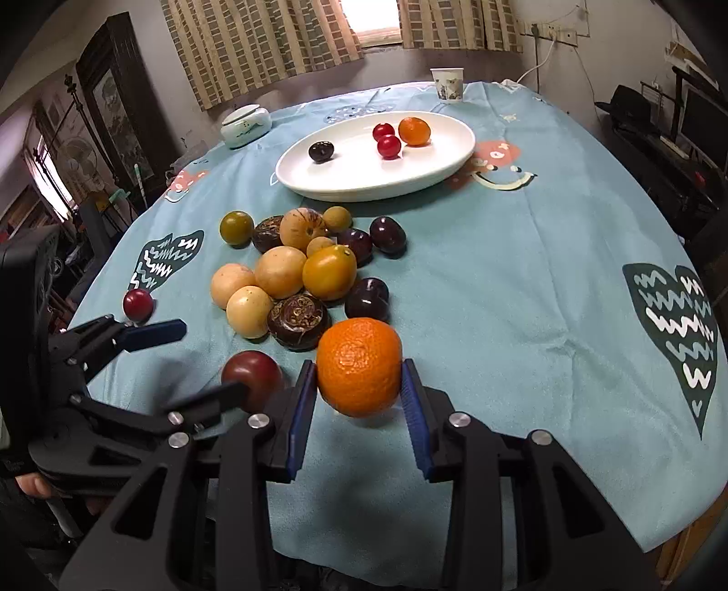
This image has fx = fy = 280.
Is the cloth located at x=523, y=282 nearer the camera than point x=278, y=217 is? yes
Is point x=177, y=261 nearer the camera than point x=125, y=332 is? no
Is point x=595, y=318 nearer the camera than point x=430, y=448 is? no
